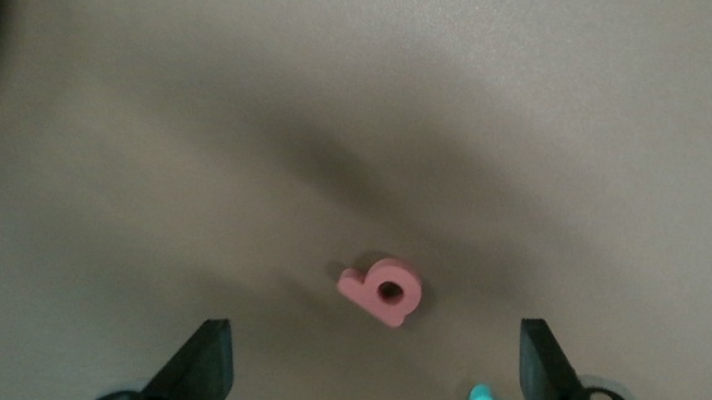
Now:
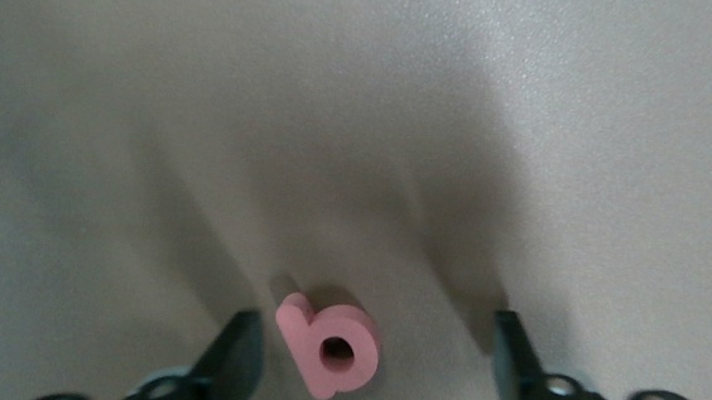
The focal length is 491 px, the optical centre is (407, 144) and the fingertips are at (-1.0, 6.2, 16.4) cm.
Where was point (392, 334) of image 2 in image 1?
[429, 266]
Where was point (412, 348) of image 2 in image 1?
[450, 274]
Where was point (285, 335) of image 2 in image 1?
[351, 297]
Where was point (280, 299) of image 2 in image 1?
[337, 277]
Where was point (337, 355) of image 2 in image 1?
[392, 294]
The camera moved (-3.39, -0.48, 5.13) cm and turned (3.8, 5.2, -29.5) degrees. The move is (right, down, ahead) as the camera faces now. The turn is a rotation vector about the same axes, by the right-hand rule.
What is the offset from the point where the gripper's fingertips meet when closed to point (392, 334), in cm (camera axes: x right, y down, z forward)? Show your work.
In image 1: (429, 266)
Lens distortion: small
Corrected for the turn = (429, 266) rotated by (-3.8, -5.2, 29.5) degrees = (313, 284)
Shift in x = 313 - 392 = -79 px
Pixels from centre = 313 - 407 = -94 px
Depth = (focal length · move right - pixels from centre · move ahead) / shift = (491 · (-3.39) - (-94) · 5.13) / (-79) = (-1664.49 - (-482.22)) / (-79) = -1182.27 / (-79) = 15.0 cm
Right of the camera = (x - centre x) · depth / focal length = (392 - 407) · 15.0 / 491 = -0.5 cm
Down from the camera = (y - centre y) · depth / focal length = (334 - 144) · 15.0 / 491 = 5.8 cm
Offset = (right, down, depth) - fingertips = (-0.5, 5.8, 15.0) - (-1.0, 6.2, 16.4) = (0.5, -0.4, -1.4) cm
Would closing now pinch that exact spot? yes
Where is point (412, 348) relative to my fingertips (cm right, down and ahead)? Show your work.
In image 1: (450, 274)
Lens distortion: small
Corrected for the turn = (450, 274) rotated by (-3.8, -5.2, 29.5) degrees = (328, 302)
Shift in x = 328 - 412 = -84 px
Pixels from centre = 328 - 407 = -79 px
Depth = (focal length · move right - pixels from centre · move ahead) / shift = (491 · (-3.39) - (-79) · 5.13) / (-84) = (-1664.49 - (-405.27)) / (-84) = -1259.22 / (-84) = 15.0 cm
Right of the camera = (x - centre x) · depth / focal length = (412 - 407) · 15.0 / 491 = 0.2 cm
Down from the camera = (y - centre y) · depth / focal length = (348 - 144) · 15.0 / 491 = 6.2 cm
Offset = (right, down, depth) - fingertips = (0.2, 6.2, 15.0) - (-1.0, 6.2, 16.4) = (1.2, 0.0, -1.4) cm
Would closing now pinch that exact spot? yes
